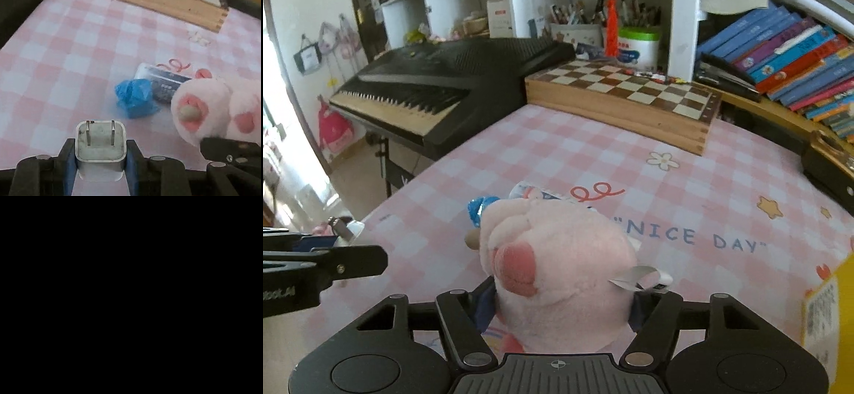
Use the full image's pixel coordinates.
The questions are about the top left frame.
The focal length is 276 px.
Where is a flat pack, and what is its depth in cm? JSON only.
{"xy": [162, 80], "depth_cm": 27.5}
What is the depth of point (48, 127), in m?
0.246
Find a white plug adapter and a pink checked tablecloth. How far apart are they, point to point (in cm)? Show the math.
White plug adapter: pixel (100, 147), depth ≈ 13.2 cm
Pink checked tablecloth: pixel (43, 64), depth ≈ 30.5 cm
Difference in the image plane ≈ 8.1 cm
Depth difference = 30.5 - 13.2 = 17.3 cm
Straight-line distance = √(difference in the image plane² + depth difference²) = √(8.1² + 17.3²) = 19.1 cm
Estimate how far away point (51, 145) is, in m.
0.235
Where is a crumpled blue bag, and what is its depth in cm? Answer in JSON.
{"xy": [134, 97], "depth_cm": 24.6}
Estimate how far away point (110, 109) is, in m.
0.276
